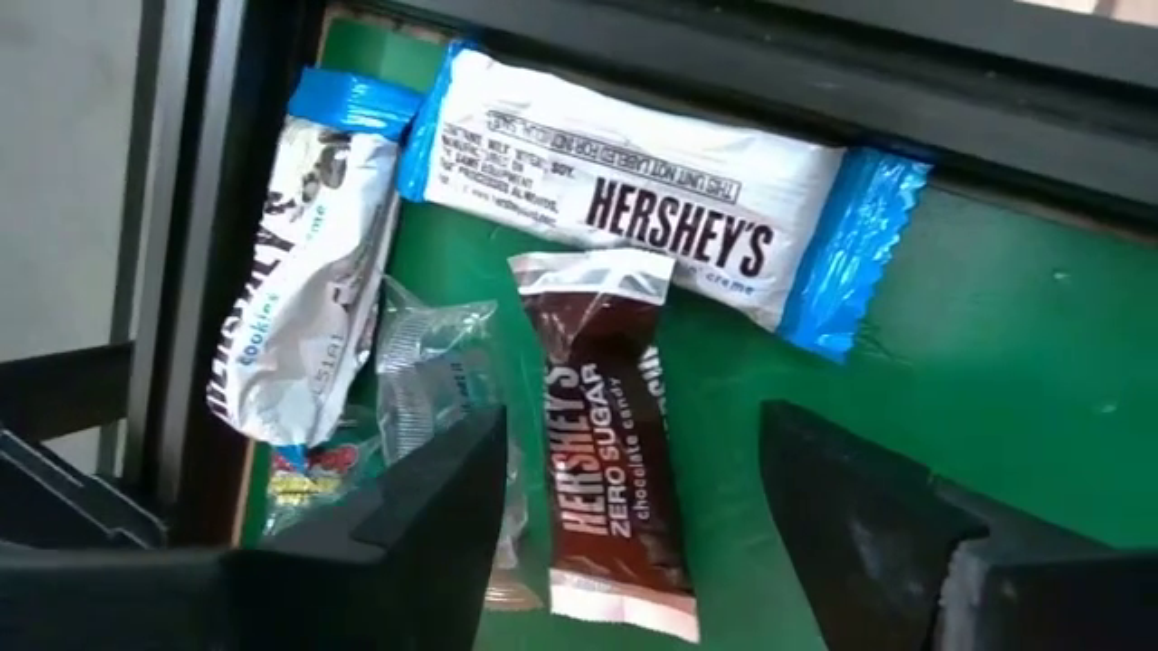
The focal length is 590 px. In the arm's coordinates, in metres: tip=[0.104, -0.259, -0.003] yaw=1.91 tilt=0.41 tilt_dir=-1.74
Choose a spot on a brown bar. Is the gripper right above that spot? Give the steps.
Brown bar: pixel (607, 460)
Going straight down, the gripper lands at: (647, 426)
Offset right in the picture ≈ -0.007 m
Offset up in the picture ≈ -0.007 m
Picture right, in the arm's axes = (cos(yaw), sin(yaw)) = (cos(1.91), sin(1.91)) = (-0.333, 0.943)
Picture up, in the arm's axes = (-sin(yaw), cos(yaw)) = (-0.943, -0.333)
Move = offset right × picture right + offset up × picture up = -0.007 × (-0.333, 0.943) + (-0.007) × (-0.943, -0.333) = (0.009, -0.004) m
Goal = tip + move = (0.104, -0.259) + (0.009, -0.004) = (0.113, -0.263) m
Length of the move = √(0.009² + (-0.004)²) = 0.010 m
Lined up (within 0.02 m)? 0.010 < 0.02, so yes
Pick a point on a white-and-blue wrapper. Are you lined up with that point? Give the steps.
White-and-blue wrapper: pixel (310, 272)
Going straight down, the gripper lands at: (647, 426)
Offset right in the picture ≈ -0.072 m
Offset up in the picture ≈ 0.028 m
Picture right, in the arm's axes = (cos(yaw), sin(yaw)) = (cos(1.91), sin(1.91)) = (-0.333, 0.943)
Picture up, in the arm's axes = (-sin(yaw), cos(yaw)) = (-0.943, -0.333)
Move = offset right × picture right + offset up × picture up = -0.072 × (-0.333, 0.943) + 0.028 × (-0.943, -0.333) = (-0.002, -0.077) m
Goal = tip + move = (0.104, -0.259) + (-0.002, -0.077) = (0.102, -0.336) m
Length of the move = √((-0.002)² + (-0.077)²) = 0.077 m
Lined up (within 0.02 m)? 0.077 ≥ 0.02, so no
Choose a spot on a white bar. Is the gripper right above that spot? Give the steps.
White bar: pixel (623, 190)
Going straight down, the gripper lands at: (647, 426)
Offset right in the picture ≈ -0.004 m
Offset up in the picture ≈ 0.043 m
Picture right, in the arm's axes = (cos(yaw), sin(yaw)) = (cos(1.91), sin(1.91)) = (-0.333, 0.943)
Picture up, in the arm's axes = (-sin(yaw), cos(yaw)) = (-0.943, -0.333)
Move = offset right × picture right + offset up × picture up = -0.004 × (-0.333, 0.943) + 0.043 × (-0.943, -0.333) = (-0.039, -0.018) m
Goal = tip + move = (0.104, -0.259) + (-0.039, -0.018) = (0.065, -0.277) m
Length of the move = √((-0.039)² + (-0.018)²) = 0.043 m
Lined up (within 0.02 m)? 0.043 ≥ 0.02, so no
